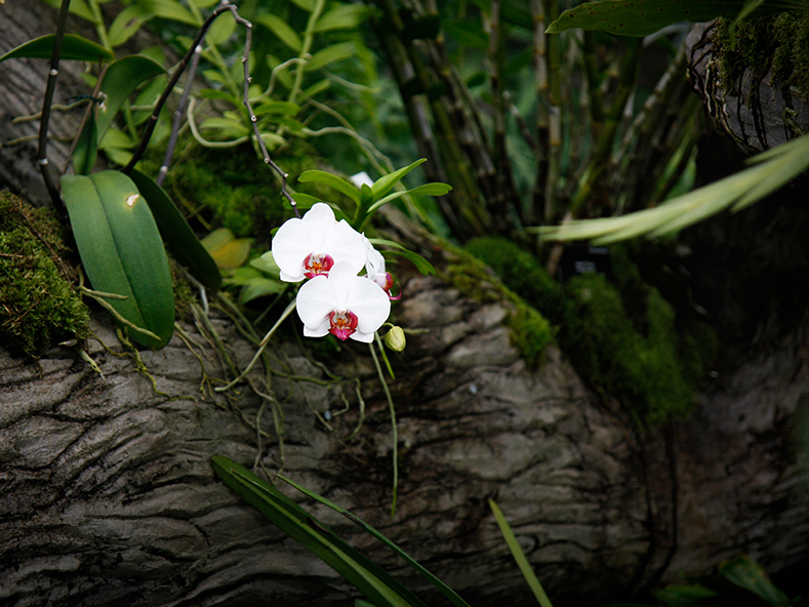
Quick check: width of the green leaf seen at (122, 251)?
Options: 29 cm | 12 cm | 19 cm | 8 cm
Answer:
8 cm
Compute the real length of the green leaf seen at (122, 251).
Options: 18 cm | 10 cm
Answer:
18 cm
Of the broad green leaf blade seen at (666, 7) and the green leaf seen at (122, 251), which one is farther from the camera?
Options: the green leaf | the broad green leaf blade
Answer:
the green leaf
